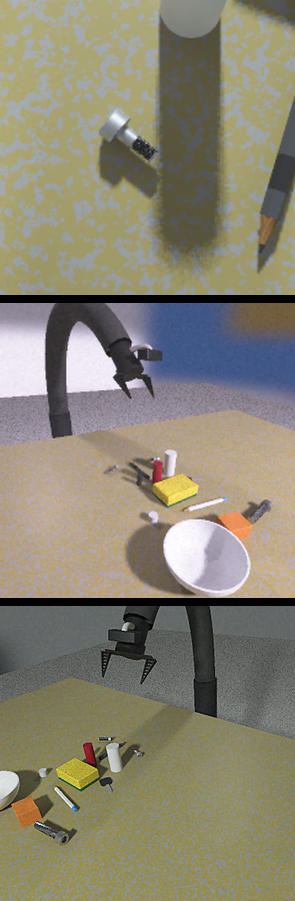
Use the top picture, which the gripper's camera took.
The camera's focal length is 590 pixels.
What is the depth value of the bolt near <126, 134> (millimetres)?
275
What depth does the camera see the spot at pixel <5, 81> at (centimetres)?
28.9
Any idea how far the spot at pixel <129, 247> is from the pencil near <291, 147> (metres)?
0.090
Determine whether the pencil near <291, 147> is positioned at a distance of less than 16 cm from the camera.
Nope
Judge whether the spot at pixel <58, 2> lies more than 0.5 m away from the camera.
Nope
